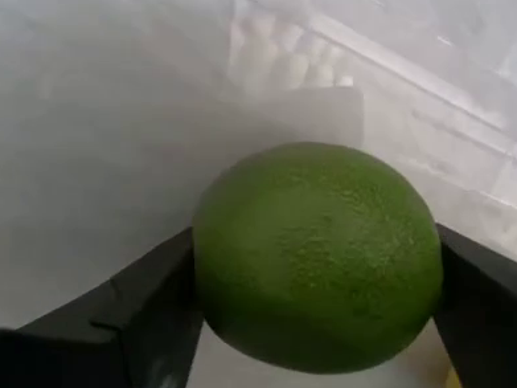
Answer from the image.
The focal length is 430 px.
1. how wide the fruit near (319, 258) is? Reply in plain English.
Edge to edge, the fruit near (319, 258) spans 4.8 centimetres.
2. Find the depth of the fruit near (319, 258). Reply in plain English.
The estimated depth of the fruit near (319, 258) from the camera is 7.8 centimetres.
